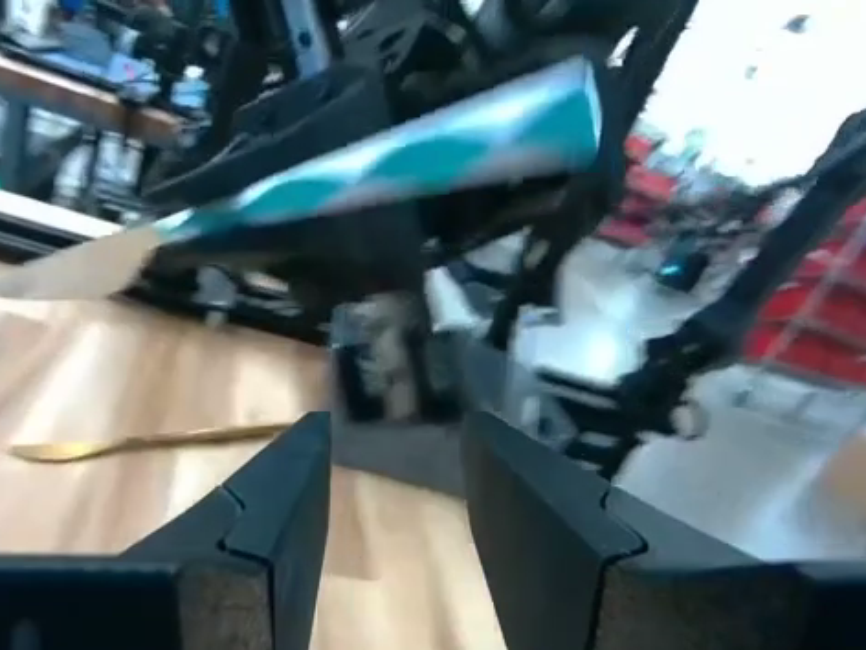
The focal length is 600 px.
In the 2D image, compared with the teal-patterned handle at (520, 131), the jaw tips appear lower.
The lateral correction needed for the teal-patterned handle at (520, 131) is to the right.
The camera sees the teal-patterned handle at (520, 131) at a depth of 17.8 cm.
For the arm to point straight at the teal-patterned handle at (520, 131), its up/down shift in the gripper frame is 5.2 cm up.
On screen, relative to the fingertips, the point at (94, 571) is lower.
